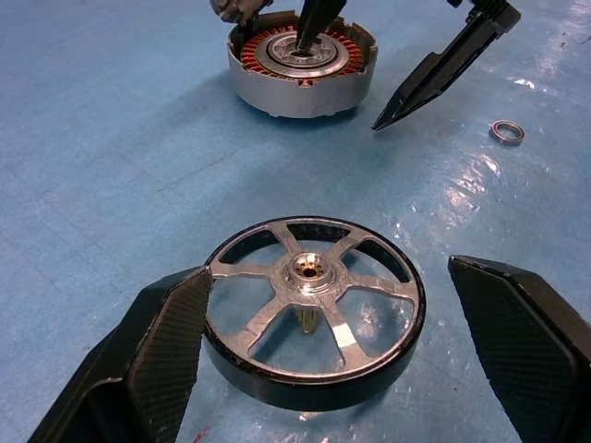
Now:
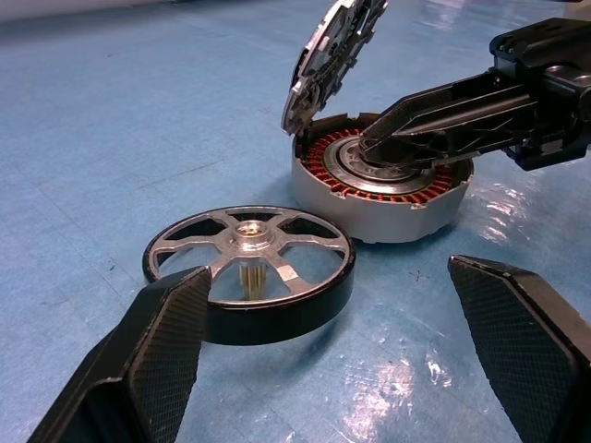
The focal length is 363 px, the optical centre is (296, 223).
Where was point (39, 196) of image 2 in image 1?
[47, 209]
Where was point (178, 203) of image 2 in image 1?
[204, 209]
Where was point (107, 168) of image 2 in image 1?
[115, 166]
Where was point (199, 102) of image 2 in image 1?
[201, 70]
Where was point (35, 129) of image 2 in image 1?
[21, 118]
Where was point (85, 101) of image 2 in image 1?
[70, 76]
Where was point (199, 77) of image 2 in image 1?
[196, 34]
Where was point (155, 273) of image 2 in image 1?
[216, 331]
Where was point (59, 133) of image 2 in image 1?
[50, 121]
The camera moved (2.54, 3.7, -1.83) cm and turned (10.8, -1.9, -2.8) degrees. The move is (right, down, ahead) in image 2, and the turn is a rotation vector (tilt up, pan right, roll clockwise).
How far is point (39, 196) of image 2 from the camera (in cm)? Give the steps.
Same point in image 1: (47, 209)
Lens distortion: too large to triangulate
Depth ≈ 20.3 cm
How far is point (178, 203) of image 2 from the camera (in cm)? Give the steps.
Same point in image 1: (204, 209)
Lens distortion: small
With the camera's turn undone = (204, 209) rotated by (-10.8, 1.9, 2.8) degrees = (215, 273)
Disparity in y = 273 − 203 = 70 px
Pixels from centre = 273 − 223 = 50 px
Depth = (focal length × move down − pixels from centre × move ahead) ÷ disparity = (363 × 3.7 − 50 × (-1.83)) ÷ 70 = (1343.1 − (-91.5)) ÷ 70 = 1434.6 ÷ 70 = 20.5 cm
